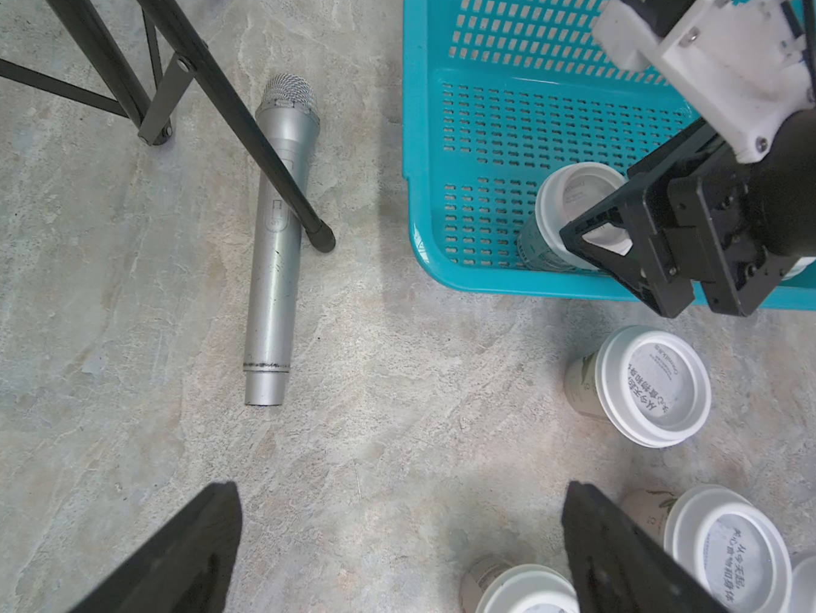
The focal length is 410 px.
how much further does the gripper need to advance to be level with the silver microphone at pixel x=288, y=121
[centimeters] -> Around 25.1 centimeters forward.
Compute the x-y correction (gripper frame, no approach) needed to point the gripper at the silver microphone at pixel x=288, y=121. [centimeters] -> Go 8.6 centimeters to the left and 4.0 centimeters up.
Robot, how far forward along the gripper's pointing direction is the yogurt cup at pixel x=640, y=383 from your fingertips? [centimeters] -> The yogurt cup at pixel x=640, y=383: 13.9 centimeters.
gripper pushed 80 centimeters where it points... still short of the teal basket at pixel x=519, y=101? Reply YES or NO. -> NO.
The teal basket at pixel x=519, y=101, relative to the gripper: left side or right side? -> That's right.
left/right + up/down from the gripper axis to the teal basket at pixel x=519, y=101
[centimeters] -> The alignment correction needed for the teal basket at pixel x=519, y=101 in the gripper's frame is 10.8 centimeters to the right and 4.2 centimeters up.
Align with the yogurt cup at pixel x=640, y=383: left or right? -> Looks like right.
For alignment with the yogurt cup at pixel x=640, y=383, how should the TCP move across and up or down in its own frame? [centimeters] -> To line the gripper up with the yogurt cup at pixel x=640, y=383 in its own frame, it should move 15.2 centimeters to the right and 9.5 centimeters down.
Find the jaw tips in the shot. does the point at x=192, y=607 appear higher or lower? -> In the shot, the point at x=192, y=607 appears lower than the jaw tips.
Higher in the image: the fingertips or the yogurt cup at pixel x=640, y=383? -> In the image, the yogurt cup at pixel x=640, y=383 appears higher than the fingertips.
